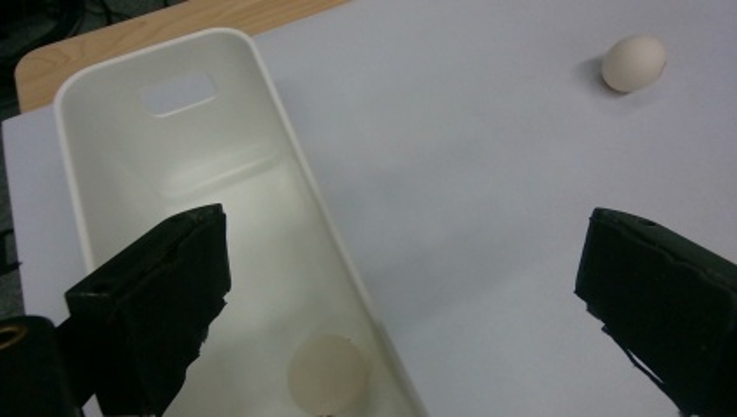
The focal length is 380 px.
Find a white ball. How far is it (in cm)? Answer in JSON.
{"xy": [635, 58], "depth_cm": 26.8}
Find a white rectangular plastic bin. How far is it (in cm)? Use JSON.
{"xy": [178, 136], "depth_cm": 24.0}
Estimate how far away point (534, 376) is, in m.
0.215
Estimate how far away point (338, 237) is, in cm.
15.0
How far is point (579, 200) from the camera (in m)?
0.260
